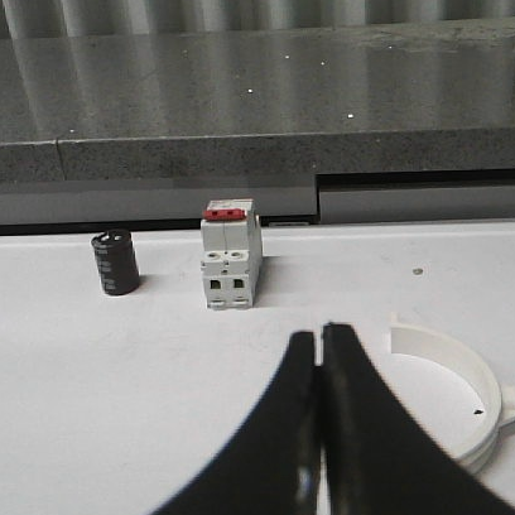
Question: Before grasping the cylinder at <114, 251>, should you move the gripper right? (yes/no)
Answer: No.

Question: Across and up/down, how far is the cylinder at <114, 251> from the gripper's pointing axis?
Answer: Left by 6 in / down by 5 in.

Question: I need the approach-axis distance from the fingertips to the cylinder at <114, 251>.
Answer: About 14 in.

